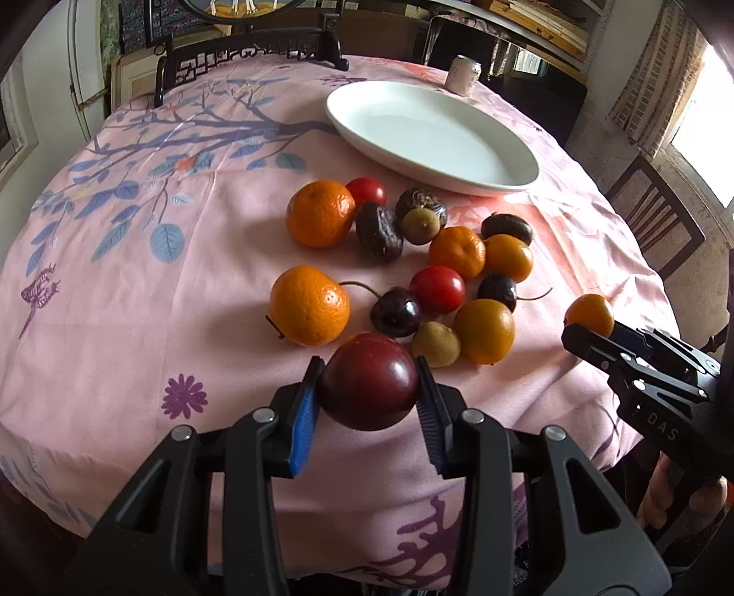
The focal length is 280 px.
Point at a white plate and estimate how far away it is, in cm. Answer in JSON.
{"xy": [426, 135], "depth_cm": 29.3}
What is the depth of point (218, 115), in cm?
27.6
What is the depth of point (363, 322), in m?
0.157
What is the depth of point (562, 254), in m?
0.231
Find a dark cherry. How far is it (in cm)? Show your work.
Position in the image: (396, 313)
Edges: (380, 298), (414, 332)
Span in the image = √((414 - 380)² + (332 - 298)²) = 48 px
Physical span ≈ 2.5 cm
Distance = focal length × physical span / span in the image = 280 × 2.5 / 48 = 14.6 cm
